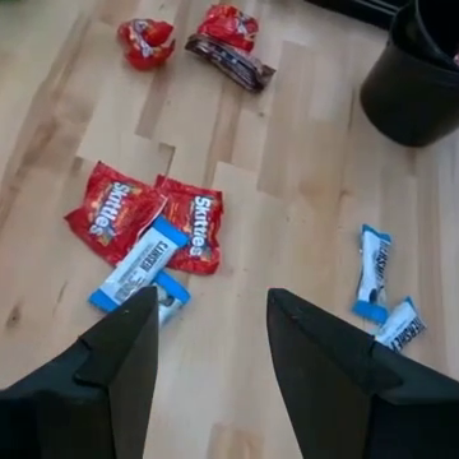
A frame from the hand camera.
After rotating the frame by 180°, which direction from the red candy at x=228, y=24, right or left, would you look to find the red wrapper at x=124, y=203?

right

From the camera's viewpoint, should the dark brown candy at x=242, y=68 be moved left or right to close the sideways gap to the red wrapper?

left

